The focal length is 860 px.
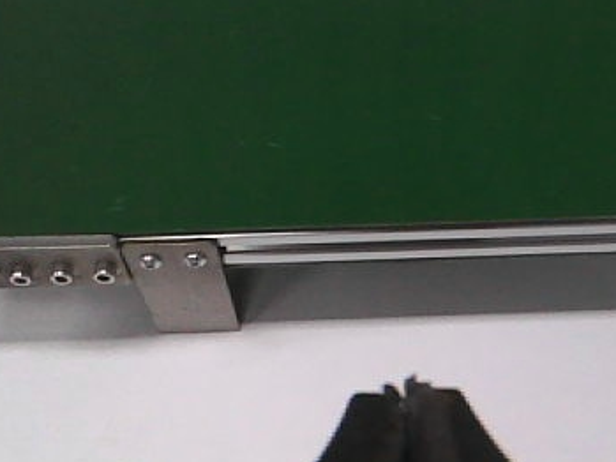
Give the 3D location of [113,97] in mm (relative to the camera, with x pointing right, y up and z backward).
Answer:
(-74, 51, -348)

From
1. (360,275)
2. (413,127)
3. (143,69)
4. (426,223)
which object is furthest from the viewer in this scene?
(360,275)

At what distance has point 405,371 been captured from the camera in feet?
1.158

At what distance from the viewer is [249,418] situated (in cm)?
34.6

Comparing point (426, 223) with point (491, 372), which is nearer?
point (426, 223)

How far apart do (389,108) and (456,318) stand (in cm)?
9.5

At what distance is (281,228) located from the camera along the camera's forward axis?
31.0 centimetres

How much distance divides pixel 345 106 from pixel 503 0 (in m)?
0.089

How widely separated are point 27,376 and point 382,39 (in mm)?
198

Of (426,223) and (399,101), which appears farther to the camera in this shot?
(399,101)

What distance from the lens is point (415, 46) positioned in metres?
0.354

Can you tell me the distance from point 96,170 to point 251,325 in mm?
91

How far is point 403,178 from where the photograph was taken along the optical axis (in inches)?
12.53

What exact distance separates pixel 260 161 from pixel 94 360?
0.365 feet

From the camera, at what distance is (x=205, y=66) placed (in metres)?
0.355

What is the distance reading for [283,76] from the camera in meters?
0.349

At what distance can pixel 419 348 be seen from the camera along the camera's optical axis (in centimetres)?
35.8

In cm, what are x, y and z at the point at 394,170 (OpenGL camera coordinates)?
(3.2, 2.3, -32.1)

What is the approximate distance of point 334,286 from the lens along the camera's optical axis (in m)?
0.376

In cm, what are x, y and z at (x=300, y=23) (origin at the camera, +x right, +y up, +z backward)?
(-0.3, 8.6, -36.4)

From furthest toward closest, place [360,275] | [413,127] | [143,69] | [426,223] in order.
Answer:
[360,275], [143,69], [413,127], [426,223]

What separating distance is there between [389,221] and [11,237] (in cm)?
13.1
